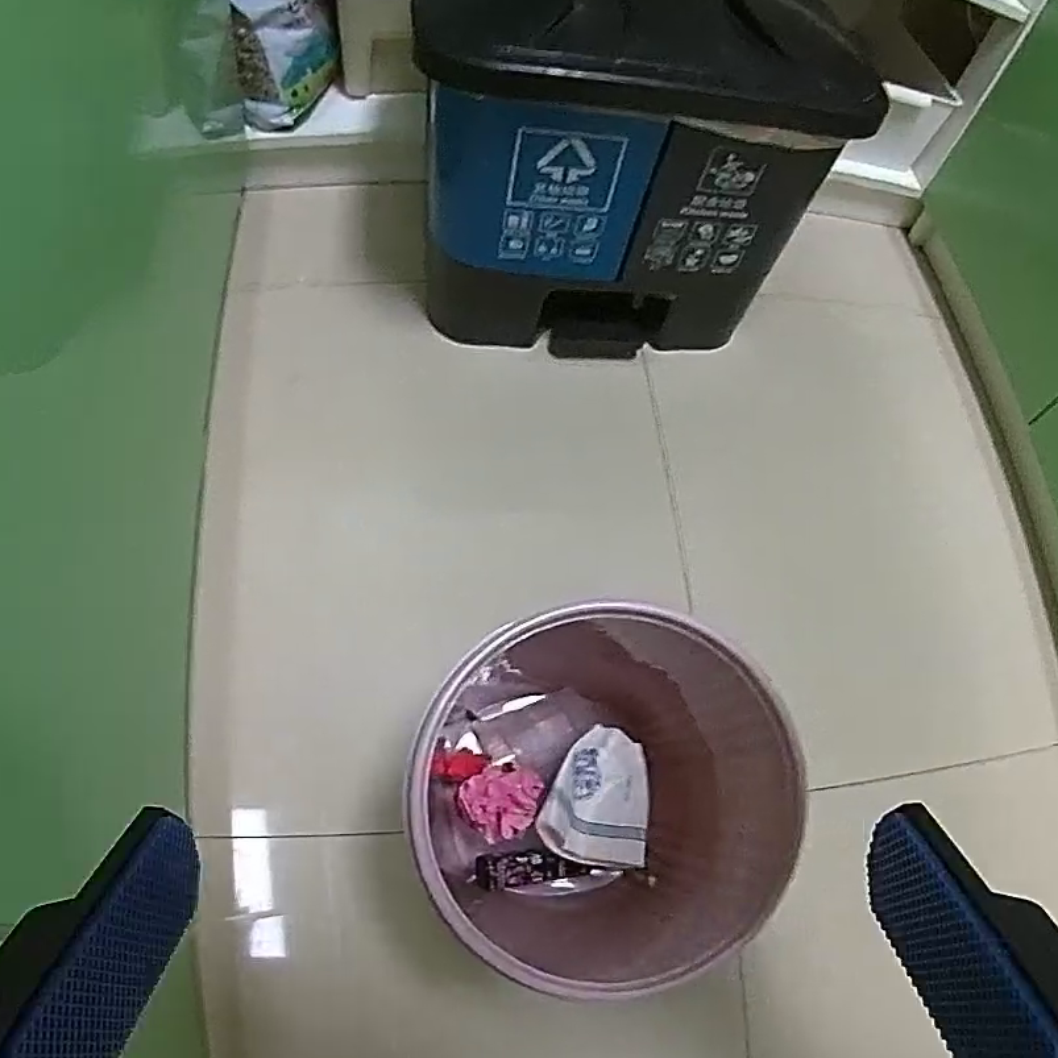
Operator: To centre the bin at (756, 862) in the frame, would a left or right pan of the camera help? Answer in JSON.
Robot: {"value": "right"}
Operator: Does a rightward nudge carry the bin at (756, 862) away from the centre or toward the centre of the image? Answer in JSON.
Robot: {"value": "away from the centre"}
